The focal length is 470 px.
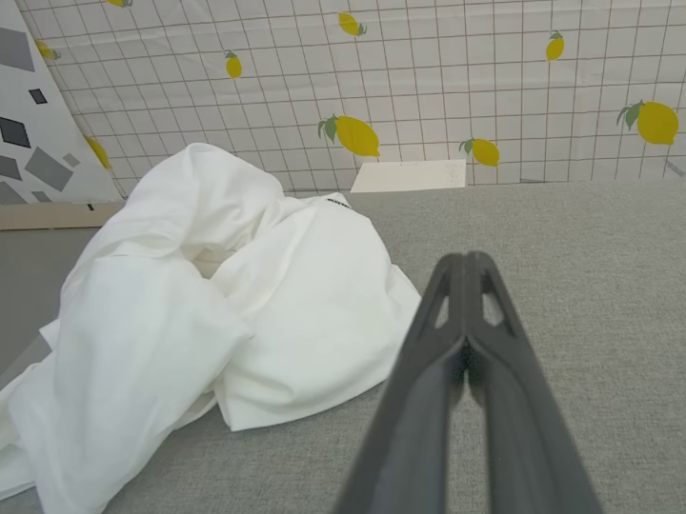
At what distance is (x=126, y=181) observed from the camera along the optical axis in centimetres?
111.3

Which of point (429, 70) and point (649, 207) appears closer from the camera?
point (649, 207)

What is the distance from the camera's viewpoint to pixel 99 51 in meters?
0.943

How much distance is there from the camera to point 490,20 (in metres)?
0.736

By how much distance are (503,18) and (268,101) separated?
45.8 cm

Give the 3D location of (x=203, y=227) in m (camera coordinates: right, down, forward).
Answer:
(-0.077, -0.018, 0.288)

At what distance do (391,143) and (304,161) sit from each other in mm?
186

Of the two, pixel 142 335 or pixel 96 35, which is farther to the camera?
pixel 96 35

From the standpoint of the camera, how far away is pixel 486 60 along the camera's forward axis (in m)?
0.776

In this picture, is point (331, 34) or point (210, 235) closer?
point (210, 235)

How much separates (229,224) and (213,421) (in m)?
0.112

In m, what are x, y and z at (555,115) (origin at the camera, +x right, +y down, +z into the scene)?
(0.387, -0.263, 0.800)

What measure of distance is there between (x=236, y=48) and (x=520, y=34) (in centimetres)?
50.1

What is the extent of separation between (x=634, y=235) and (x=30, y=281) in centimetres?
119.1

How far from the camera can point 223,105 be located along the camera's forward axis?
0.954m

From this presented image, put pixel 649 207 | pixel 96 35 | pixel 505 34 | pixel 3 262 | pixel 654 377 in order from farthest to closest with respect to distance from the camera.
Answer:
pixel 3 262 → pixel 96 35 → pixel 505 34 → pixel 649 207 → pixel 654 377

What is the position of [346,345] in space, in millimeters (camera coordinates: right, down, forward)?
(2, 46, 257)

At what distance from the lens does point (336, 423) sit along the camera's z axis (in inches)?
10.12

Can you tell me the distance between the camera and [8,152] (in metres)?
1.134

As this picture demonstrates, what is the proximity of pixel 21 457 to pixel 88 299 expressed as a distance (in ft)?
0.341

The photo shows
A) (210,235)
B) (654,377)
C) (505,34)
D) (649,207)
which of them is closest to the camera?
(654,377)

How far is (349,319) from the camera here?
26.2 cm

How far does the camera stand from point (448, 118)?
0.859 meters
